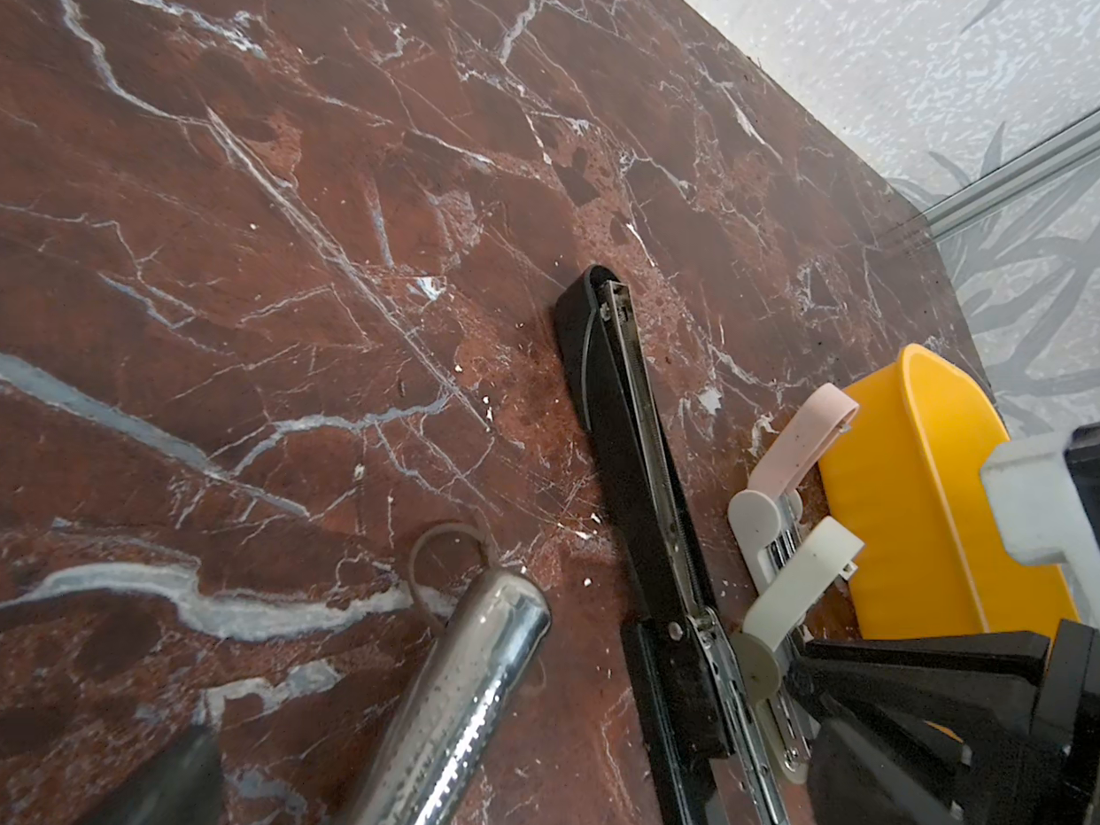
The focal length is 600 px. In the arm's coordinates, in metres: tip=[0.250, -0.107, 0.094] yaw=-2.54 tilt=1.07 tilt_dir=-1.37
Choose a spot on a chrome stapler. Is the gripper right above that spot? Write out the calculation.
Chrome stapler: at (449, 717)
Going straight down, the gripper lands at: (314, 759)
Error right in the image: about 0.022 m
Error up in the image: about 0.009 m
Image right, in the arm's axes = (cos(yaw), sin(yaw)) = (cos(-2.54), sin(-2.54)) = (-0.824, -0.566)
Image up, in the arm's axes = (-sin(yaw), cos(yaw)) = (0.566, -0.824)
Move = error right * image right + error up * image up = 0.022 * (-0.824, -0.566) + 0.009 * (0.566, -0.824) = (-0.013, -0.020) m
Goal = tip + move = (0.250, -0.107) + (-0.013, -0.020) = (0.237, -0.127) m
Distance to move = sqrt((-0.013)^2 + (-0.020)^2) = 0.024 m
Lined up (within 0.02 m)? 0.024 >= 0.02, so no
